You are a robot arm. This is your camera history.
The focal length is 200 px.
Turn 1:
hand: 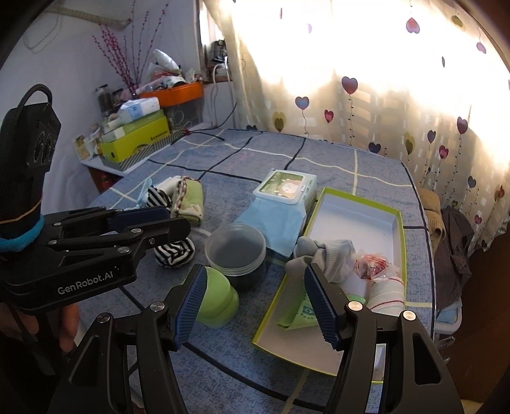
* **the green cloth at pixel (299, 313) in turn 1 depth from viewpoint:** 7 inches
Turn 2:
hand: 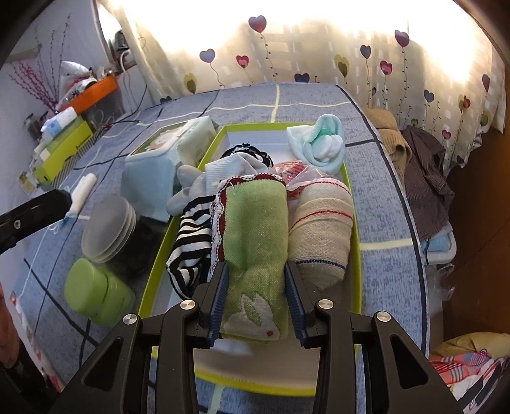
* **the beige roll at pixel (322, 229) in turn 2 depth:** 5 inches
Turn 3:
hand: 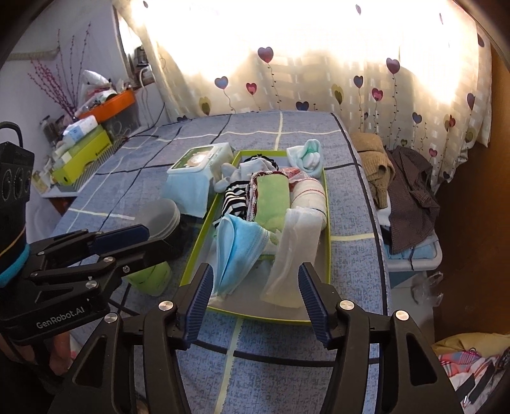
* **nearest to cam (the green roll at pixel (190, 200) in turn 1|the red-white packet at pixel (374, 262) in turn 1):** The red-white packet
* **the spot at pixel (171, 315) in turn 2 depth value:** 3 inches
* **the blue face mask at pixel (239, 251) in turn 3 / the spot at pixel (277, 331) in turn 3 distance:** 4 inches
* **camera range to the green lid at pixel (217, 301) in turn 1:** 7 inches
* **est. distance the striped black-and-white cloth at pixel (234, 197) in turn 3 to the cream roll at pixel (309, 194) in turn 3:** 4 inches
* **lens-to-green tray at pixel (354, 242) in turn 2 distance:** 5 inches
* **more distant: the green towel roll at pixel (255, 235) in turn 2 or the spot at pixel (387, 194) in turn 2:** The spot at pixel (387, 194) in turn 2
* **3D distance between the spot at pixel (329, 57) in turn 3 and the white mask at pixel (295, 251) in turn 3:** 25 inches
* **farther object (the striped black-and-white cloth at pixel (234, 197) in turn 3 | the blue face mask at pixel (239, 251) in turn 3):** The striped black-and-white cloth
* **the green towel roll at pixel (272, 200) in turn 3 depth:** 9 inches
